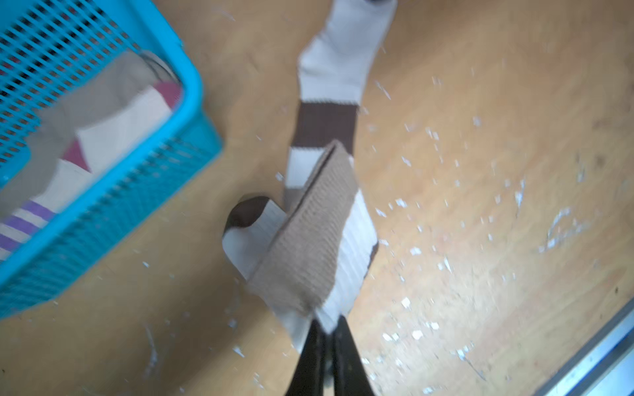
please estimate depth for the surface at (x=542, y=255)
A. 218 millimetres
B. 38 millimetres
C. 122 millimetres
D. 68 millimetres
A
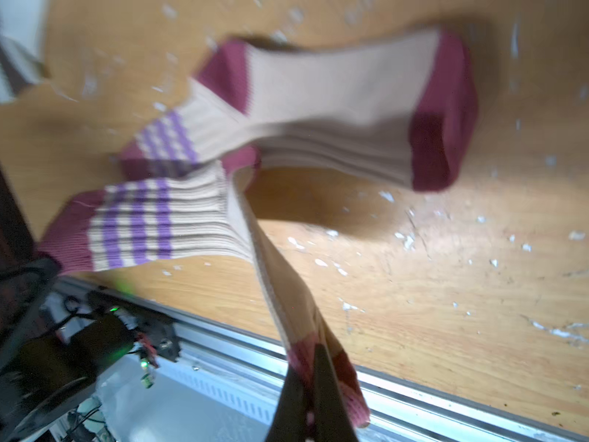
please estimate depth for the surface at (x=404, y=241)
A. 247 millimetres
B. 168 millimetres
B
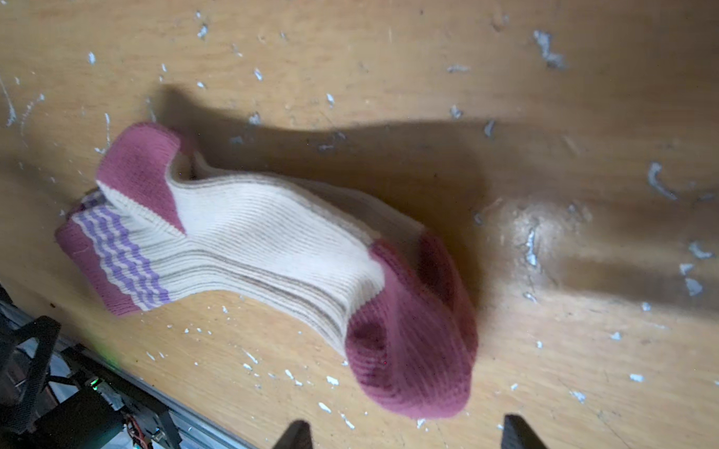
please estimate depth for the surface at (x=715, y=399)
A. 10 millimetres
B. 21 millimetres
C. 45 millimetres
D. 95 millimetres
D
